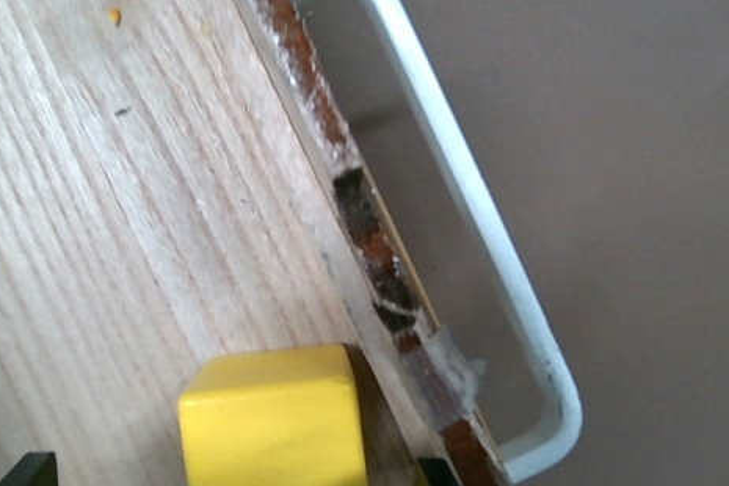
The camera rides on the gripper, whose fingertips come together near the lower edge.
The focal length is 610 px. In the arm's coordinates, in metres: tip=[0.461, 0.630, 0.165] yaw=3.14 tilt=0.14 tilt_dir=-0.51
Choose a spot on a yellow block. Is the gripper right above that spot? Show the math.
Yellow block: at (268, 420)
Spot straight below the gripper: (242, 469)
Error right in the image ≈ 0.008 m
Error up in the image ≈ 0.013 m
Image right, in the arm's axes = (cos(yaw), sin(yaw)) = (cos(3.14), sin(3.14)) = (-1.000, 0.002)
Image up, in the arm's axes = (-sin(yaw), cos(yaw)) = (-0.002, -1.000)
Move = error right × image right + error up × image up = 0.008 × (-1.000, 0.002) + 0.013 × (-0.002, -1.000) = (-0.008, -0.013) m
Target = tip + move = (0.461, 0.630) + (-0.008, -0.013) = (0.453, 0.617) m
Distance to move = √((-0.008)² + (-0.013)²) = 0.015 m
Lined up (within 0.02 m)? 0.015 < 0.02, so yes
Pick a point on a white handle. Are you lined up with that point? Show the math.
White handle: at (530, 453)
Spot straight below the gripper: (242, 469)
Error right in the image ≈ 0.083 m
Error up in the image ≈ -0.004 m
Image right, in the arm's axes = (cos(yaw), sin(yaw)) = (cos(3.14), sin(3.14)) = (-1.000, 0.002)
Image up, in the arm's axes = (-sin(yaw), cos(yaw)) = (-0.002, -1.000)
Move = error right × image right + error up × image up = 0.083 × (-1.000, 0.002) + (-0.004) × (-0.002, -1.000) = (-0.083, 0.004) m
Target = tip + move = (0.461, 0.630) + (-0.083, 0.004) = (0.378, 0.634) m
Distance to move = √((-0.083)² + 0.004²) = 0.083 m
Lined up (within 0.02 m)? 0.083 ≥ 0.02, so no
